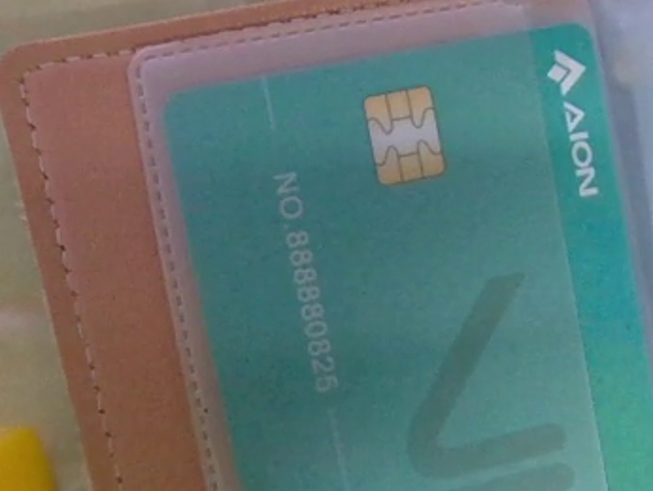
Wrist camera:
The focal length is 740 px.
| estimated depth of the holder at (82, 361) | 0.10 m |
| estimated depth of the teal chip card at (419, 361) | 0.09 m |
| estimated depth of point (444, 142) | 0.09 m |
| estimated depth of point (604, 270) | 0.09 m |
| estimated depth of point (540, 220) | 0.09 m |
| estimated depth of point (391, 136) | 0.09 m |
